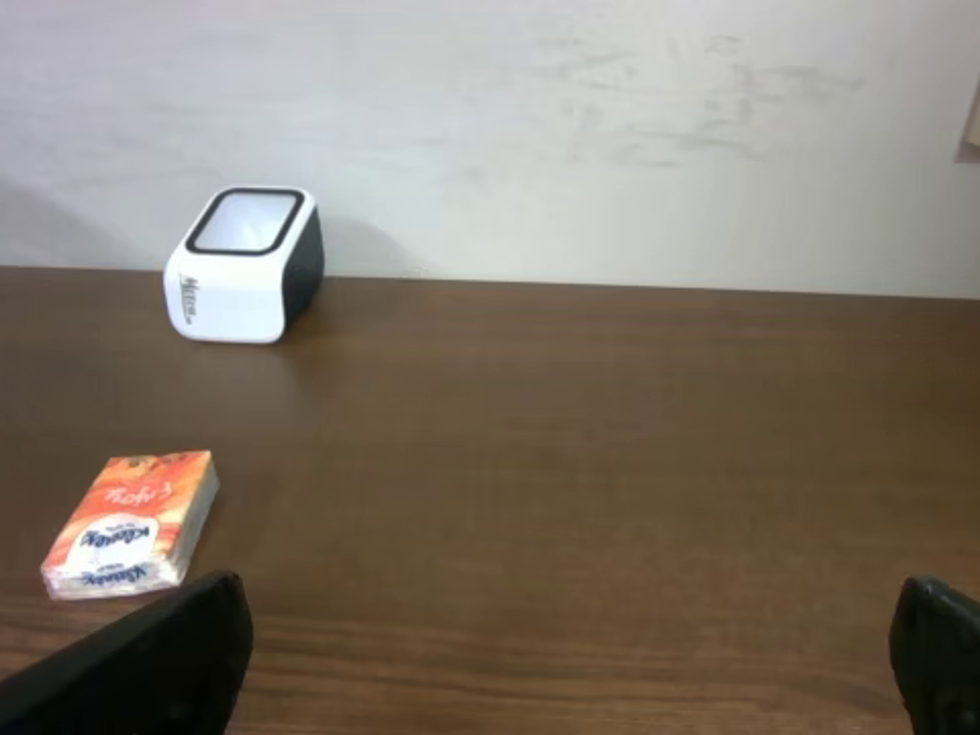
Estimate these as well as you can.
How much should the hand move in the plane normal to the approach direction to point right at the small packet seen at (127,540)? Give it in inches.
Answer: Left by 7.7 in, down by 4.7 in.
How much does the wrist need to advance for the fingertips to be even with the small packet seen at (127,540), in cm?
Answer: Approx. 15.8 cm.
